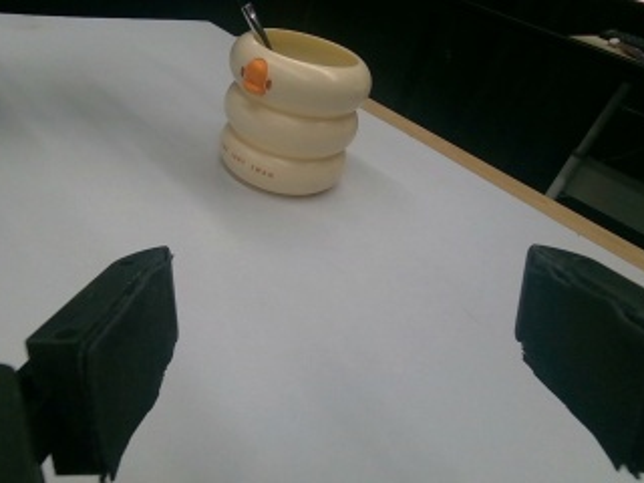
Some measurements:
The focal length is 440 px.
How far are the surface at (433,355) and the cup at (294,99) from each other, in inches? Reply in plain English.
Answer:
Roughly 7.1 inches.
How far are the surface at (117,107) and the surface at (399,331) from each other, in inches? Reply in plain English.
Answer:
Roughly 12.1 inches.
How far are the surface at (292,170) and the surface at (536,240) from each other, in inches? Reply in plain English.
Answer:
Roughly 8.9 inches.
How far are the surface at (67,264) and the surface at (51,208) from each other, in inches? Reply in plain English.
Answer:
Roughly 2.1 inches.
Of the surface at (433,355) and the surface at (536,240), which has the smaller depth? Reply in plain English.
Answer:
The surface at (433,355) is the nearer one.
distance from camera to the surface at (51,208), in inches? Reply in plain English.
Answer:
I'd say 10.2 inches.
